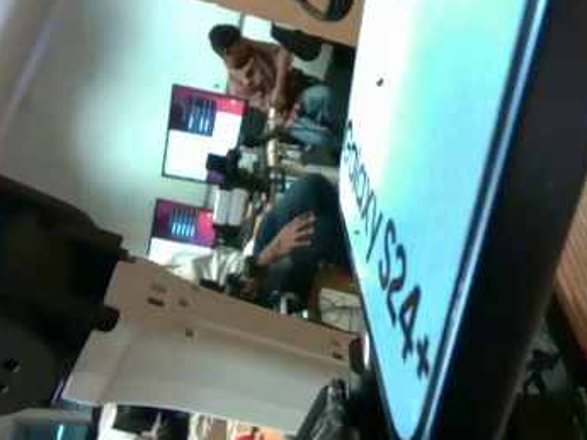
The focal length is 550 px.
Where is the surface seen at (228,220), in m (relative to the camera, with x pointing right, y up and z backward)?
(-0.279, 0.001, -2.589)

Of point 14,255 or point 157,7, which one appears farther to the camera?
point 157,7

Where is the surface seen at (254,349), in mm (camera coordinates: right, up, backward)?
(-20, -72, -317)

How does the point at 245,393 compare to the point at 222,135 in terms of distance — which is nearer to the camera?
the point at 245,393

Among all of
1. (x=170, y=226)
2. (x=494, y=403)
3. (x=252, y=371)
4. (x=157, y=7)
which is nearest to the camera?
(x=494, y=403)

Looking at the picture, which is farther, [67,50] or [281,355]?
[67,50]

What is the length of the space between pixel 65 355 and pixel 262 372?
0.327 ft

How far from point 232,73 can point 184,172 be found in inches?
41.77

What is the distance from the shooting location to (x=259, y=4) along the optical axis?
0.73 m

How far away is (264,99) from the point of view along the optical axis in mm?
3683

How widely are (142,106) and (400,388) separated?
162.66 inches

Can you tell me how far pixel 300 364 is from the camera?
1.066 feet

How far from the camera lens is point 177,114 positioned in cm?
301.7

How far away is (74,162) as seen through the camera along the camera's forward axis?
4035 millimetres

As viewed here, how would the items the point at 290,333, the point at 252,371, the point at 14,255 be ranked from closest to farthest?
1. the point at 14,255
2. the point at 252,371
3. the point at 290,333

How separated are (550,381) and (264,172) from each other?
7.122 ft

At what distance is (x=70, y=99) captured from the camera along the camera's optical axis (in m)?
4.00

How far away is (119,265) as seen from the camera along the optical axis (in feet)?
1.05

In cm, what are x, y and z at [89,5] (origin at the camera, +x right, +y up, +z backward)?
(-133.5, 143.3, -391.2)

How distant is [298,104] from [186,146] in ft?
2.83

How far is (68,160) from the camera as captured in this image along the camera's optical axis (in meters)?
4.04

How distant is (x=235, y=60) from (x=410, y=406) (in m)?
3.92

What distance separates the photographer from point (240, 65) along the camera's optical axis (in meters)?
3.81
